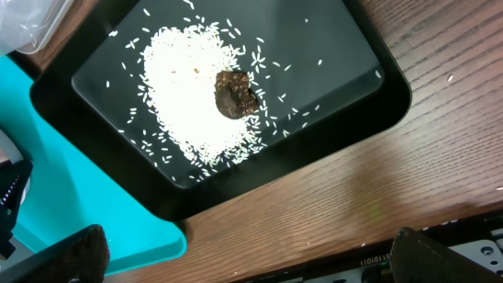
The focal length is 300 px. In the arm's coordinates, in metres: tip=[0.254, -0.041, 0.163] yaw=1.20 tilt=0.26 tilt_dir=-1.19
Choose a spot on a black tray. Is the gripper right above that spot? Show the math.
Black tray: pixel (363, 98)
Spot straight below the gripper: (291, 56)
Gap right in the picture ≈ 0.061 m
Gap up in the picture ≈ -0.030 m
Picture right, in the arm's axes = (cos(yaw), sin(yaw)) = (cos(1.20), sin(1.20)) = (0.362, 0.932)
Picture up, in the arm's axes = (-sin(yaw), cos(yaw)) = (-0.932, 0.362)
Move = gap right × picture right + gap up × picture up = 0.061 × (0.362, 0.932) + (-0.030) × (-0.932, 0.362) = (0.050, 0.046) m
Target = tip + move = (0.254, -0.041) + (0.050, 0.046) = (0.304, 0.005) m
Distance to move = √(0.050² + 0.046²) = 0.068 m
Lined up (within 0.02 m)? 0.068 ≥ 0.02, so no
